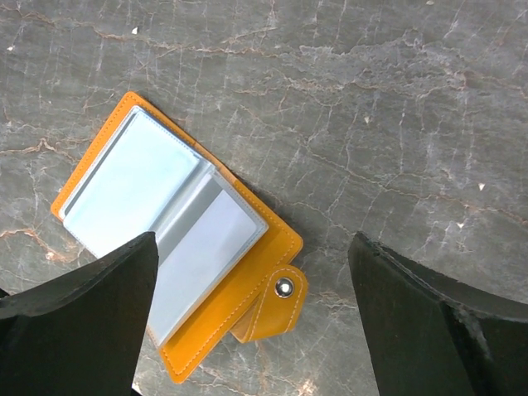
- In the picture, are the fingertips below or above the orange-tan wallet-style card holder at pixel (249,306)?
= above
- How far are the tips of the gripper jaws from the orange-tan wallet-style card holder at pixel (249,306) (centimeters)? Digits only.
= 5.4
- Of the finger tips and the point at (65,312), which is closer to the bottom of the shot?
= the point at (65,312)
